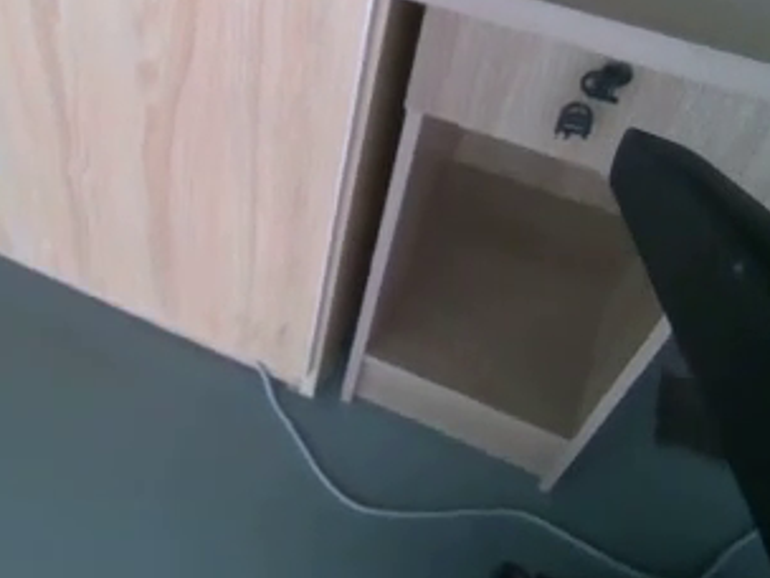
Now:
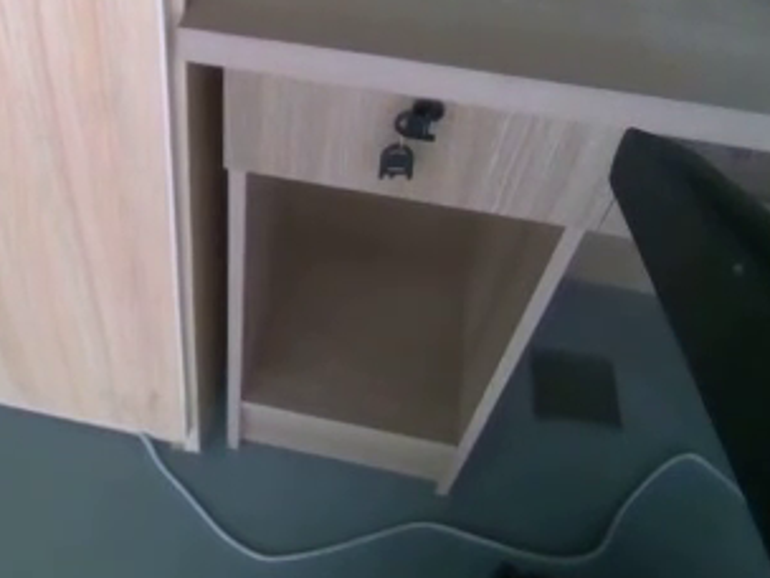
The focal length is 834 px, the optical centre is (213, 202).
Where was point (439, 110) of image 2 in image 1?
[628, 74]
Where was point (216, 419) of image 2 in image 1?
[336, 368]
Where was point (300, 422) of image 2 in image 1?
[417, 386]
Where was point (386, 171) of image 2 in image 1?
[562, 128]
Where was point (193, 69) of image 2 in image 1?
[397, 4]
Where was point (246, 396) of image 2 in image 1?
[370, 350]
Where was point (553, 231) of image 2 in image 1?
hidden
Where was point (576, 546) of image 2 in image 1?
[676, 569]
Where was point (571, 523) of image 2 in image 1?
[675, 546]
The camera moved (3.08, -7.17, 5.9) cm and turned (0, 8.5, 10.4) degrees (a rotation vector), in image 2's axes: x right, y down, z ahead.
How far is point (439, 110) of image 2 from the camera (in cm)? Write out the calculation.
In image 1: (628, 74)
Lens distortion: small
Corrected for the turn = (628, 74) rotated by (0, -8.5, -10.4) degrees = (456, 23)
Shift in y = 23 − 110 = -87 px
Pixels from centre = 23 − 202 = -179 px
Depth = (focal length × move down − pixels from centre × move ahead) / shift = (834 × (-7.17) − (-179) × 5.9) / (-87) = (-5979.78 − (-1056.1)) / (-87) = -4923.68 / (-87) = 56.6 cm
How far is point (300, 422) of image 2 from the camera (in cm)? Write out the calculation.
In image 1: (417, 386)
Lens distortion: small
Corrected for the turn = (417, 386) rotated by (0, -8.5, -10.4) degrees = (319, 353)
Shift in y = 353 − 422 = -69 px
Pixels from centre = 353 − 202 = 151 px
Depth = (focal length × move down − pixels from centre × move ahead) / shift = (834 × (-7.17) − 151 × 5.9) / (-69) = (-5979.78 − 890.9) / (-69) = -6870.68 / (-69) = 99.6 cm
